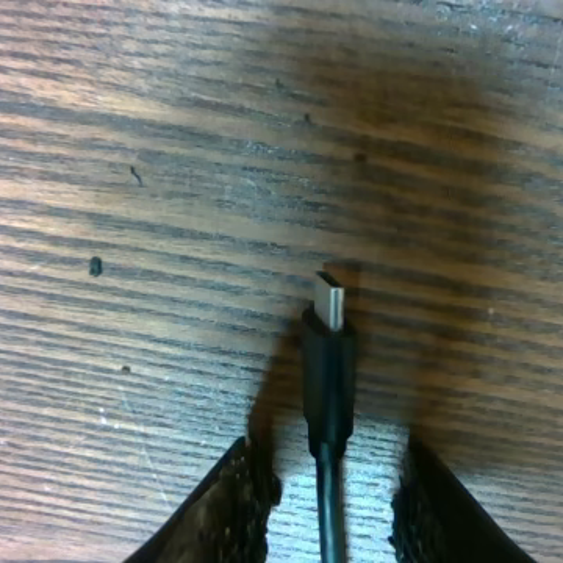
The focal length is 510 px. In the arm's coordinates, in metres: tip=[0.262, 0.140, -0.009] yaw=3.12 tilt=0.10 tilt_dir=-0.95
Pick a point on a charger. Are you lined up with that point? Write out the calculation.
Charger: pixel (329, 393)
Where the gripper would land: (341, 461)
Offset right in the picture ≈ -0.002 m
Offset up in the picture ≈ 0.014 m
Picture right, in the arm's axes = (cos(yaw), sin(yaw)) = (cos(3.12), sin(3.12)) = (-1.000, 0.022)
Picture up, in the arm's axes = (-sin(yaw), cos(yaw)) = (-0.022, -1.000)
Move = offset right × picture right + offset up × picture up = -0.002 × (-1.000, 0.022) + 0.014 × (-0.022, -1.000) = (0.002, -0.014) m
Goal = tip + move = (0.262, 0.140) + (0.002, -0.014) = (0.264, 0.126) m
Distance to move = √(0.002² + (-0.014)²) = 0.014 m
Lined up (within 0.02 m)? 0.014 < 0.02, so yes
